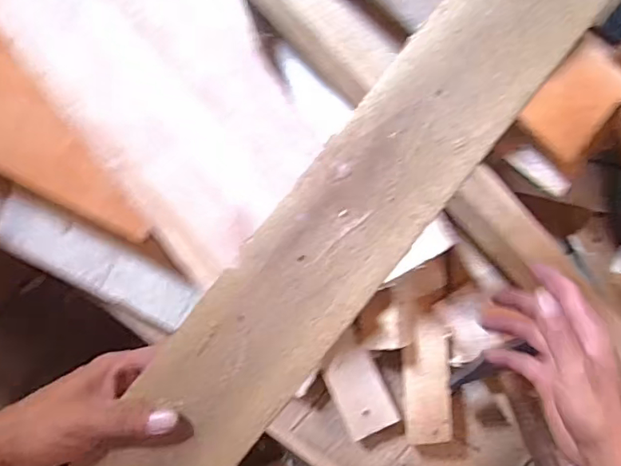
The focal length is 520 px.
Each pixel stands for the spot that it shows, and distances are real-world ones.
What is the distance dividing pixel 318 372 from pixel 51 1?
449 mm

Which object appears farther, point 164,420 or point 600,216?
point 600,216

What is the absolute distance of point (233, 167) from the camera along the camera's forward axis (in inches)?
20.61

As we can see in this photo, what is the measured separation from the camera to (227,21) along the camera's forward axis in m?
0.540

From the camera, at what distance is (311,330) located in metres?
0.352

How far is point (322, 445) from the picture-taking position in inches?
26.14

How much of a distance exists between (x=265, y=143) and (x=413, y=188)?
0.220 m

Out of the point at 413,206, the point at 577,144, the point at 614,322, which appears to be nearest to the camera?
the point at 413,206

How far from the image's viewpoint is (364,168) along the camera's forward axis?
0.351 metres

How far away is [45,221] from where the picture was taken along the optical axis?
0.645m

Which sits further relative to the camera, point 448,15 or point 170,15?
point 170,15

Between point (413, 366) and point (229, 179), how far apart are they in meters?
0.304

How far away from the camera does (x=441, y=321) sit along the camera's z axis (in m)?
0.609

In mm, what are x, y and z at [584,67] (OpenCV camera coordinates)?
(284, -172, 508)

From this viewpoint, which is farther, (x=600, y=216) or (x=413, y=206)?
(x=600, y=216)

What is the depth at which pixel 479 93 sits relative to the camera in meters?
0.339

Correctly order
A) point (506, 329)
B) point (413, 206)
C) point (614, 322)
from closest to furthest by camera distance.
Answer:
1. point (413, 206)
2. point (506, 329)
3. point (614, 322)

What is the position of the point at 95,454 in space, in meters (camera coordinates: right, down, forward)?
(-0.139, 0.148, 0.375)

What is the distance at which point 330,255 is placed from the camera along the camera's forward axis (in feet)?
1.157

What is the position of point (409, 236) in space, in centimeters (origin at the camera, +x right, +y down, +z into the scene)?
(6.8, 0.3, 34.7)

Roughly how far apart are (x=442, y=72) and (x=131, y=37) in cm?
31.2

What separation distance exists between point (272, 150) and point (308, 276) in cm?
20.7

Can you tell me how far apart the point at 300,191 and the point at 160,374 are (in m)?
0.153
